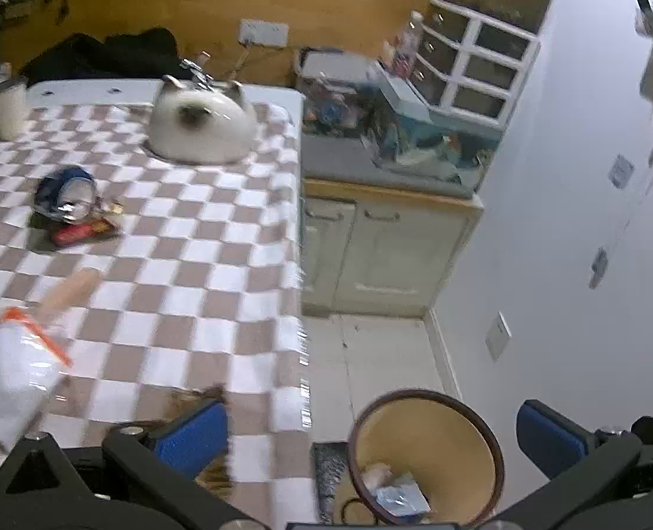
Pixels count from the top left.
Prompt: Which of the blue-white wrapper at x=67, y=193 and the orange strip at x=37, y=330 is at the front, depth-wise?
1) the orange strip
2) the blue-white wrapper
Response: 1

Prompt: So how far away from us is the red wrapper at x=82, y=232 in this picture?
1) 905 millimeters
2) 223 millimeters
3) 450 millimeters
4) 1822 millimeters
Response: 3

Prompt: Give me the direct distance from the orange strip at x=37, y=330 to the cream cabinet at x=384, y=255.
1) 1124 millimeters
2) 2471 millimeters
Response: 1

Prompt: I need to know which of pixel x=551, y=164 and the cream cabinet at x=384, y=255 is farther from the camera.
1) pixel x=551, y=164
2) the cream cabinet at x=384, y=255
Response: 2

Prompt: What's the as-the-crow-flies distance from the red wrapper at x=82, y=232 to the checkered table at x=185, y=297?
1) 228 millimeters
2) 162 millimeters
Response: 2

Prompt: Verify: the round tan trash bin at x=461, y=440 has smaller depth from the camera than the checkered table at x=185, y=297.
1) Yes
2) No
Response: 2

Prompt: Is pixel x=365, y=250 out past 3000 millimeters from the camera?
1) Yes
2) No
Response: 2

